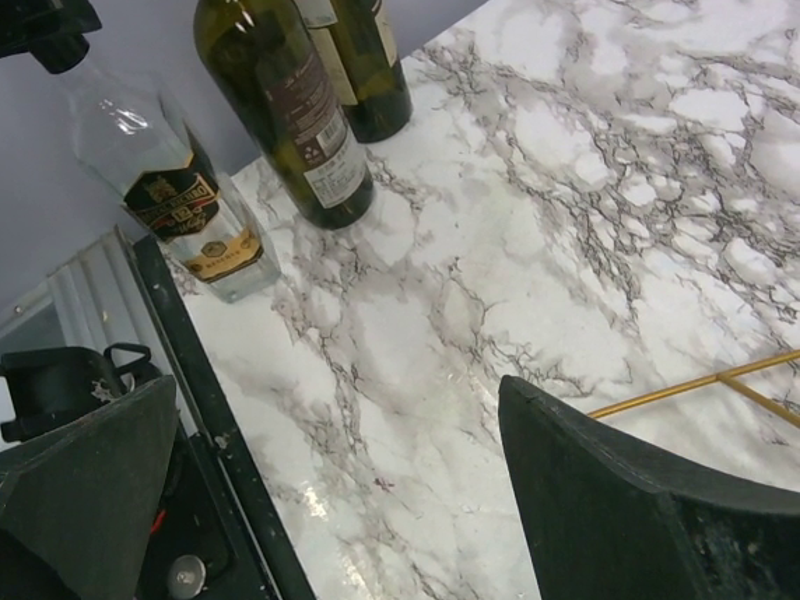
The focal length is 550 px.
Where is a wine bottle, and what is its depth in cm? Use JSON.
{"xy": [255, 44], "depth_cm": 34.0}
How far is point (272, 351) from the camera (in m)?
0.458
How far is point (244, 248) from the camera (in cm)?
44.3
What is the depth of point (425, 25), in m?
0.600
